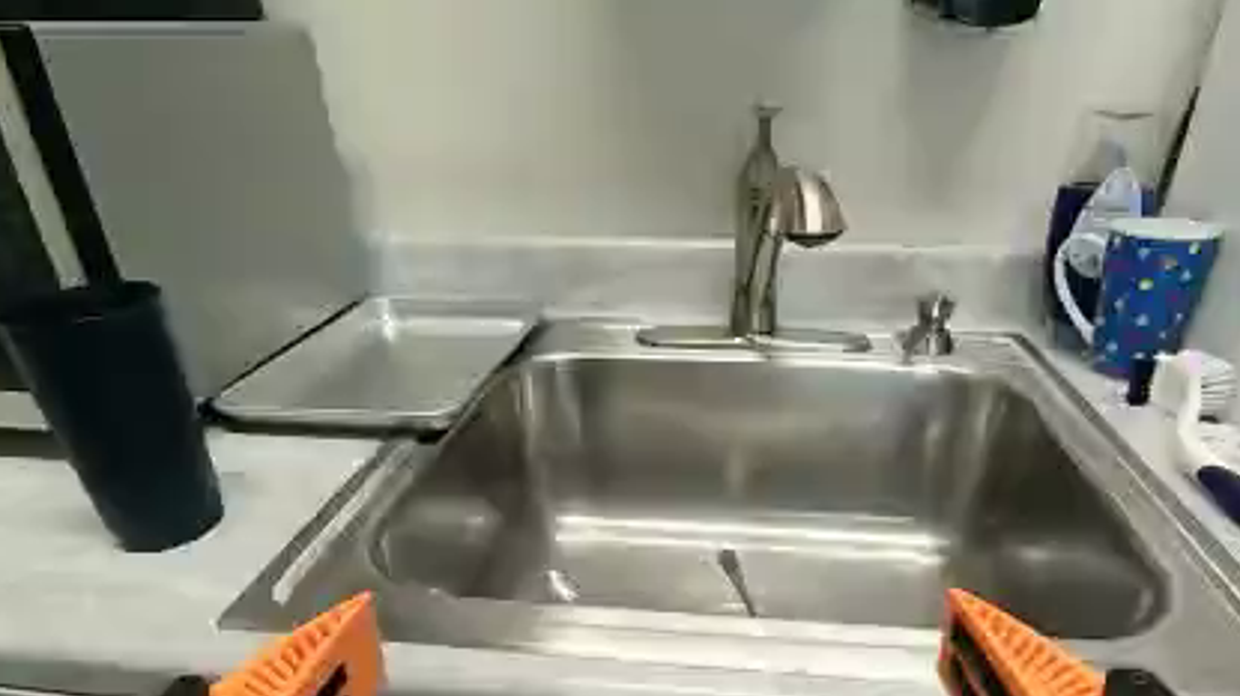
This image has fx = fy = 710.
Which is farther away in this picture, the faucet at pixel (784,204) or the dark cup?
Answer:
The faucet.
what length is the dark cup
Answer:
Around 174 mm.
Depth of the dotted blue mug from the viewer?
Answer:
Around 609 mm.
